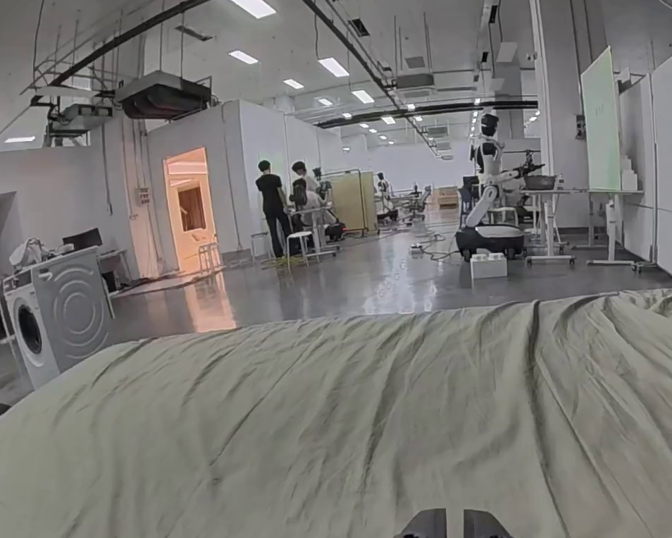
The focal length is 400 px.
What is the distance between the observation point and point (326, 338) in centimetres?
88.9

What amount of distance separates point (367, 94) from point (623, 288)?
6659 millimetres

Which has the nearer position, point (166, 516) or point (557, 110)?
point (166, 516)

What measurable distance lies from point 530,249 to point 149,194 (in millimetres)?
7152

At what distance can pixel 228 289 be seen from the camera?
16.905 ft

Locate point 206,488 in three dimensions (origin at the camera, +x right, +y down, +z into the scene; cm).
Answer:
(-17.3, 25.1, 43.1)

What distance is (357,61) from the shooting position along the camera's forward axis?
7.728m

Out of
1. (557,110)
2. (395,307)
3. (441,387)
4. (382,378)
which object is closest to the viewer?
(441,387)

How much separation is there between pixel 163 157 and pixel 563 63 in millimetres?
7218

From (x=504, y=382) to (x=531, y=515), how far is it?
275 mm

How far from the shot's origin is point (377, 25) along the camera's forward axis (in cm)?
735.8

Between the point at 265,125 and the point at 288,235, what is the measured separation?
9.922 feet

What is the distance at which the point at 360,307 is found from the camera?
3161 millimetres

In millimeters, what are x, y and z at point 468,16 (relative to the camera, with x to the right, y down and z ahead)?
(2142, -5067, 6700)

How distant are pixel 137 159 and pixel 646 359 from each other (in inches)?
344.36

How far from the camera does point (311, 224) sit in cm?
634.1

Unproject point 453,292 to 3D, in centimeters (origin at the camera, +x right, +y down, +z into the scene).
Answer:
(91.7, 18.0, 305.2)

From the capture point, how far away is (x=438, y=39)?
7303 millimetres

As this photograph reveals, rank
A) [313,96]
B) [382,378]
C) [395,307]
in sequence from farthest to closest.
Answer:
[313,96] → [395,307] → [382,378]

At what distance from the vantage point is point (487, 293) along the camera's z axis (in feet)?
9.399

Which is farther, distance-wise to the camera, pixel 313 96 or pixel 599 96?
pixel 313 96

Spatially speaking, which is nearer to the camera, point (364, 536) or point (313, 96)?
point (364, 536)

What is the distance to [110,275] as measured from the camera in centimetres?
712.1
